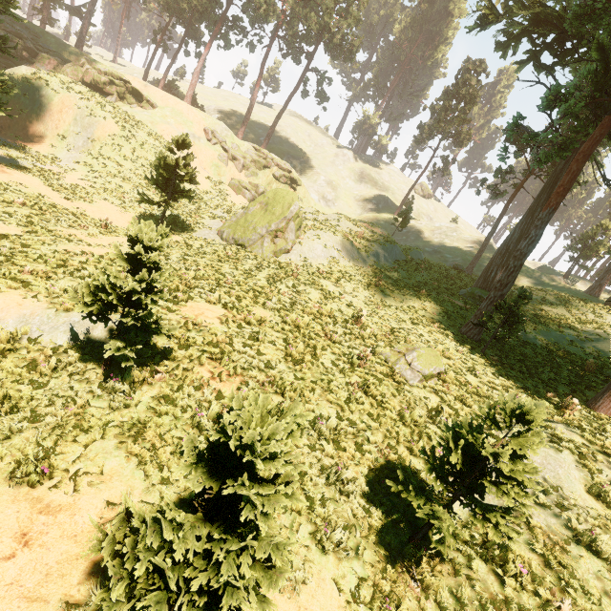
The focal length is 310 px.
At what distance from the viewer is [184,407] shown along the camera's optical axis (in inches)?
270

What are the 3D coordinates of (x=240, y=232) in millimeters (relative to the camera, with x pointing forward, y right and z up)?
(20062, -4295, 4796)

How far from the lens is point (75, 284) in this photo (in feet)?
30.8

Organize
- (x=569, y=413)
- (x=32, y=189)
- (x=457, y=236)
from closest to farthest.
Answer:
(x=569, y=413) → (x=32, y=189) → (x=457, y=236)

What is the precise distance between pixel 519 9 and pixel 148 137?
1183 inches

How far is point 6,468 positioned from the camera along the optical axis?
186 inches

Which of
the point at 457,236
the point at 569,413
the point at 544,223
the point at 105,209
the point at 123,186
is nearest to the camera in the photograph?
the point at 569,413

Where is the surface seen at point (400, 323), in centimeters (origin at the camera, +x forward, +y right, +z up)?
(1557, 484, -90)

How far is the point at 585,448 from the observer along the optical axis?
8.54 metres

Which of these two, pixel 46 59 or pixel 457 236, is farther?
pixel 457 236

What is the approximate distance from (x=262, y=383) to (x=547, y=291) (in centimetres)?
3358

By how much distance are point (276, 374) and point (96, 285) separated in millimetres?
4829

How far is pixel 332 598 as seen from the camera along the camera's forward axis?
15.5ft

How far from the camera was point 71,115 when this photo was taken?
25688 mm

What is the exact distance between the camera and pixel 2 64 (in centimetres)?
3378

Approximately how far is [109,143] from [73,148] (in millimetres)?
2731

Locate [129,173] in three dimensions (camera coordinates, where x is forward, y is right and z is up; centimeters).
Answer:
(2569, -1481, 1112)

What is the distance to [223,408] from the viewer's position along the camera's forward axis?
20.8 ft

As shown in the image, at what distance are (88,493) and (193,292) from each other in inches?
300

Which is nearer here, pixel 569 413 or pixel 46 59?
pixel 569 413

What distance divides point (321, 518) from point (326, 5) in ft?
198

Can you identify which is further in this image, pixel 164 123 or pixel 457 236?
pixel 457 236

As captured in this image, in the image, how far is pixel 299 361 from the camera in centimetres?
962
